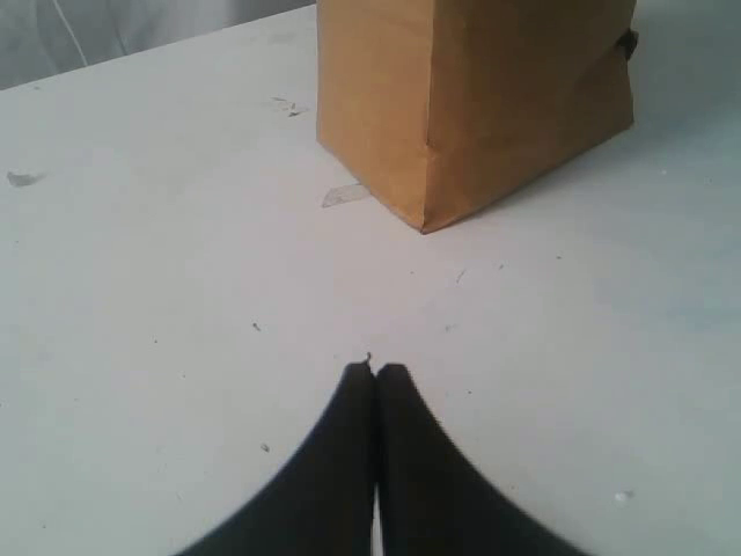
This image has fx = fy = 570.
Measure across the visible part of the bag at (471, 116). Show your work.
True span ~ 24.0 cm
Endpoints: (318, 116), (632, 116)
Span in the image = 632 - 318 = 314 px
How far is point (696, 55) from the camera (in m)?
0.533
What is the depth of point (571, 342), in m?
0.296
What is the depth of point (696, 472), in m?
0.238
